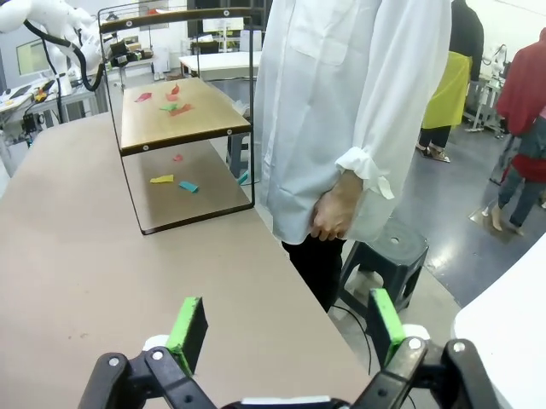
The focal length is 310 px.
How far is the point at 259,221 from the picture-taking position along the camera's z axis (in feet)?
1.762

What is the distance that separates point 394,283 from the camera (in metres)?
1.106

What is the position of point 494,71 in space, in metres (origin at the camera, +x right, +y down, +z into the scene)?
(3.123, -2.005, 3.205)

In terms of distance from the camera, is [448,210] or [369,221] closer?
[369,221]

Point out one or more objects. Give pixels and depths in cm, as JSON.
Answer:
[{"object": "grey stool", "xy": [384, 256], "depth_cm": 110.5}, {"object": "shelf", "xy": [175, 119], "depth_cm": 48.6}]

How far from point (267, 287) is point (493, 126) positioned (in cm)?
455.0

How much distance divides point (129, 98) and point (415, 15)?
596mm

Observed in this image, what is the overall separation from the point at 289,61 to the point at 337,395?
22.22 inches

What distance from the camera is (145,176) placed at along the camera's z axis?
64.8 centimetres

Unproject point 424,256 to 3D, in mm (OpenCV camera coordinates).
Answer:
(634, 185, 1176)

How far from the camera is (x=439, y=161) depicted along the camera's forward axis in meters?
2.642

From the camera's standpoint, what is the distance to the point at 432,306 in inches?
53.14

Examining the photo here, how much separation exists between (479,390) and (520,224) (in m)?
2.355

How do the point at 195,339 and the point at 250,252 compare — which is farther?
the point at 250,252

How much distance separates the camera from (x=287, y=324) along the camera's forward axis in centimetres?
37.0

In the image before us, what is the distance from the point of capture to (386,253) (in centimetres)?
111.6

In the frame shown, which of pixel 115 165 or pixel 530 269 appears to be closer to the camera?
pixel 530 269

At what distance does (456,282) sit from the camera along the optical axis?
1.468m
